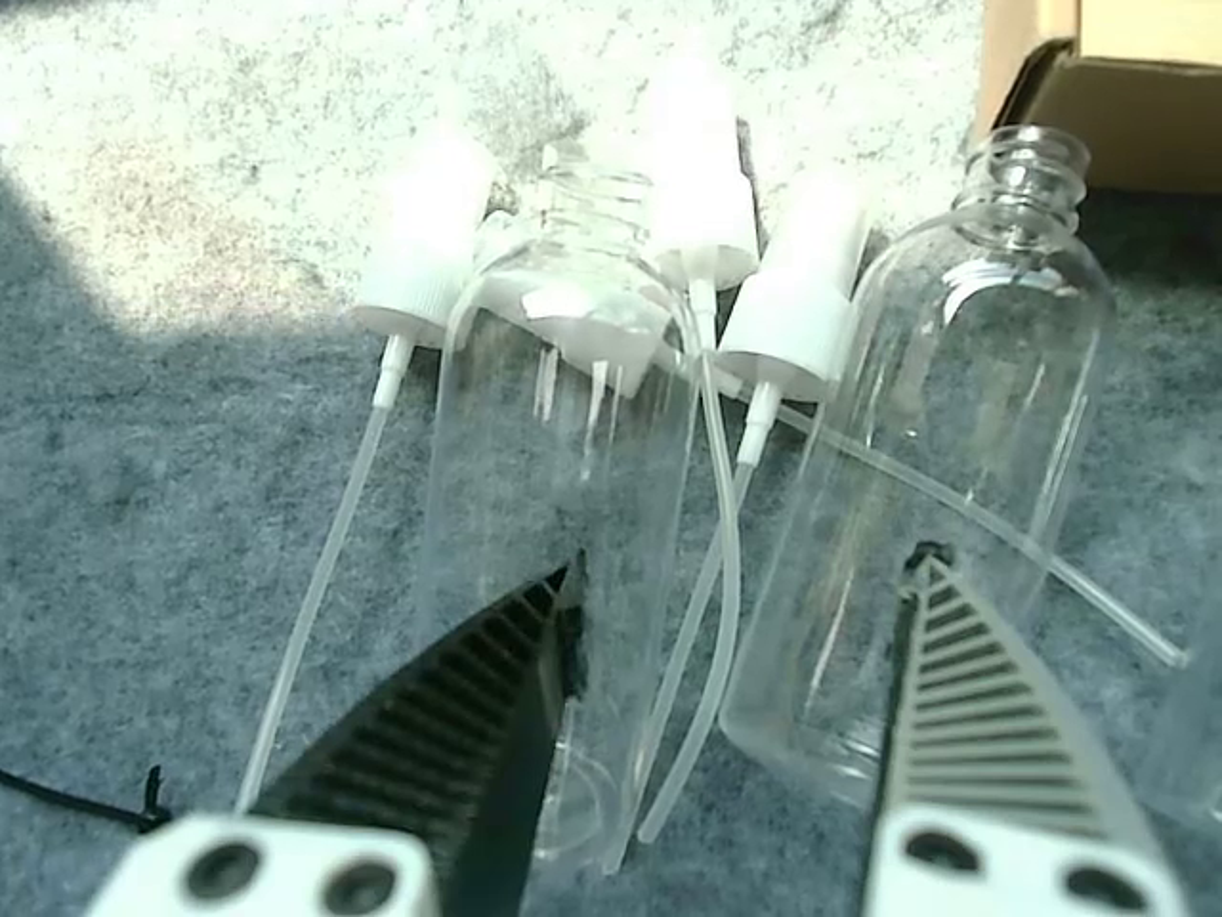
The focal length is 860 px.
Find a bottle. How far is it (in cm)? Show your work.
Location: (957, 419)
Opposite edges: (833, 794), (1047, 128)
Apparent span = sqrt((1047 - 833)^2 + (794 - 128)^2) = 700 px
Actual span: about 12.4 cm
Distance from the camera = focal length * actual span / apparent span = 860 * 12.4 / 700 = 15.2 cm
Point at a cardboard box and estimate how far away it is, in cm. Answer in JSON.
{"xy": [1121, 75], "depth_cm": 13.2}
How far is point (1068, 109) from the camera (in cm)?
14.3
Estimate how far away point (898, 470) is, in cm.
16.7
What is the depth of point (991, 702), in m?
0.095
